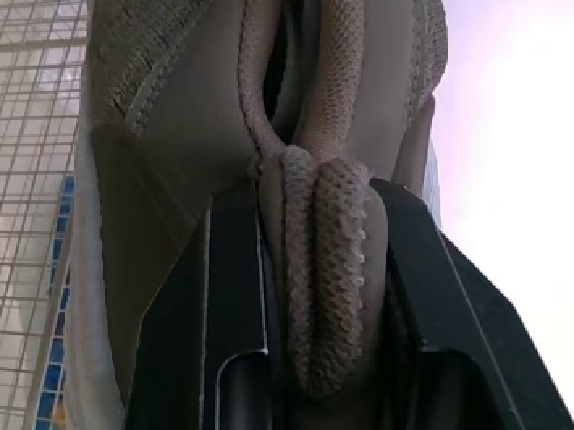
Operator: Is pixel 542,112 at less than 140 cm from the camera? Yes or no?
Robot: yes
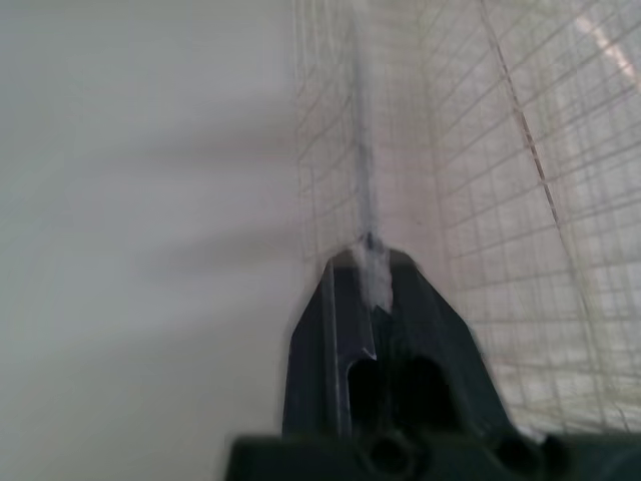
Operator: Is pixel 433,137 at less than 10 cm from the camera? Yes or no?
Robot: no
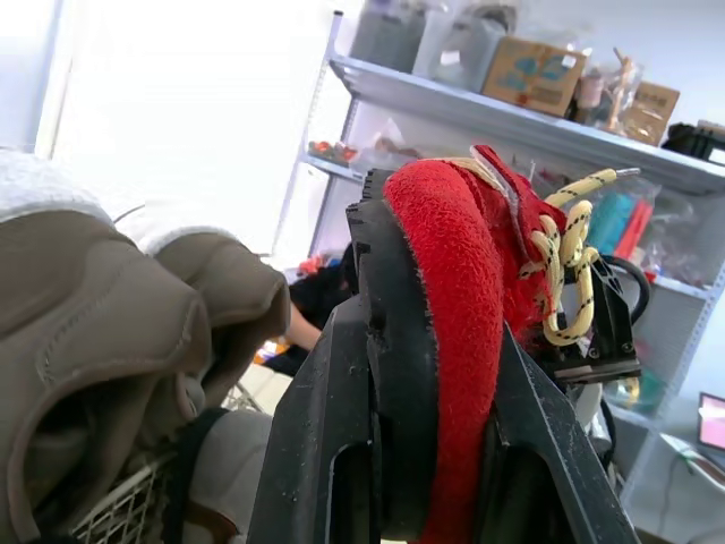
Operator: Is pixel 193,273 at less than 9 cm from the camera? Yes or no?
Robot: no
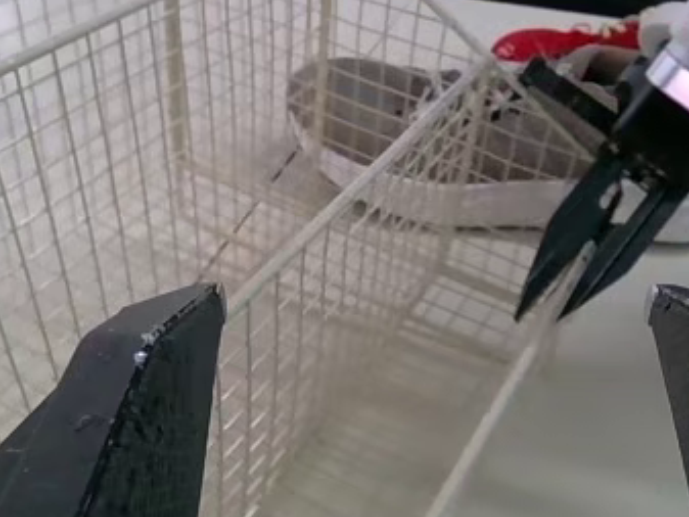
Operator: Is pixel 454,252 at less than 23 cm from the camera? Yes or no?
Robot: no
